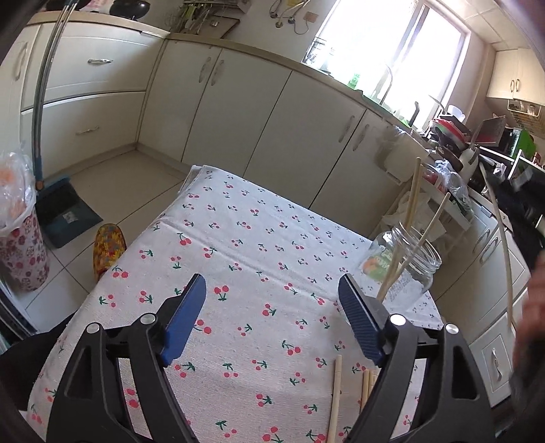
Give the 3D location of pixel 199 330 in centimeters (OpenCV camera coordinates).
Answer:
(-5.5, 8.3, 13.8)

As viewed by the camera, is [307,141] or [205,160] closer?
[307,141]

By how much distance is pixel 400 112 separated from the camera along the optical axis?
1.18m

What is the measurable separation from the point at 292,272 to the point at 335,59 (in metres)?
1.59

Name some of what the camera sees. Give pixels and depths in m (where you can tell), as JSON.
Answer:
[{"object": "patterned slipper", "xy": [109, 245], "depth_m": 0.423}, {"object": "dustpan", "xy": [64, 211]}, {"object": "floral bin", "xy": [20, 248]}, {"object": "glass jar", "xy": [405, 262]}, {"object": "cherry-print cloth", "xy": [258, 238], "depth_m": 0.265}]

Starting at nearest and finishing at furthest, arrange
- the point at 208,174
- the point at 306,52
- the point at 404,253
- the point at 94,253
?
the point at 404,253 < the point at 208,174 < the point at 94,253 < the point at 306,52

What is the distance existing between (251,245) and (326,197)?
2.737ft

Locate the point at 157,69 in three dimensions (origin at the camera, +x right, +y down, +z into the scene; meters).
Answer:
(-0.638, -0.853, 0.817)

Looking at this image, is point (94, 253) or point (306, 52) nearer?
point (94, 253)

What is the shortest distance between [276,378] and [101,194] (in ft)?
3.27

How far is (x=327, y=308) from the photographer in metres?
0.22

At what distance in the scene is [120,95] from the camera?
714 millimetres

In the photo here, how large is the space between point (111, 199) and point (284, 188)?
0.83 meters

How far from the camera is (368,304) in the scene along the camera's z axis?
8.2 cm

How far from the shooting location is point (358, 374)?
15.5 cm

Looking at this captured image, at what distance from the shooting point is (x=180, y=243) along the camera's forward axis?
0.20 metres

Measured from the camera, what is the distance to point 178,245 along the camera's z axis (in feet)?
0.64

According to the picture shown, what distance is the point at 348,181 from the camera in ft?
3.10
